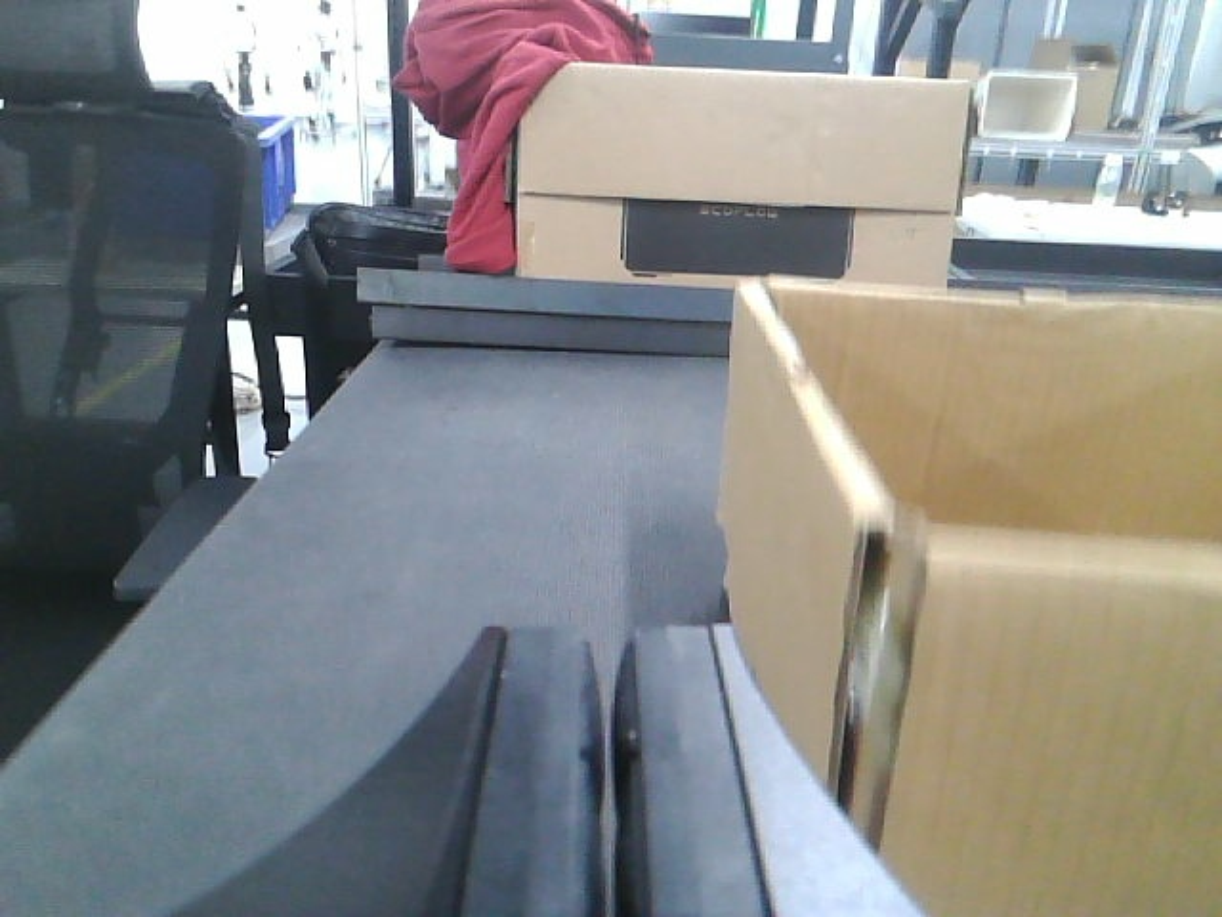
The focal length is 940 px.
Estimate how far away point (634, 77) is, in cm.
92.6
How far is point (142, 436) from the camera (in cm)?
106.5
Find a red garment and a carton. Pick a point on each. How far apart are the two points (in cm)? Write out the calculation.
Red garment: at (482, 58), depth ≈ 94.1 cm
Carton: at (684, 176), depth ≈ 95.2 cm
Gap across the image ≈ 23.2 cm
Depth gap = 95.2 - 94.1 = 1.1 cm
Distance = √(gap across the image² + depth gap²) = √(23.2² + 1.1²) = 23.2 cm
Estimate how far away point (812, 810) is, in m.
0.073
